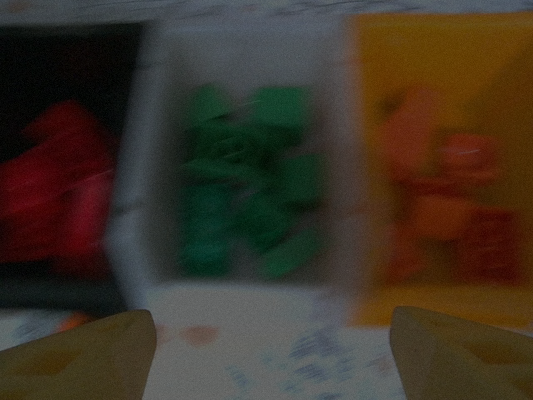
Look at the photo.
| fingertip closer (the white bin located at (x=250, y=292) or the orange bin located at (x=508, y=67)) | the white bin |
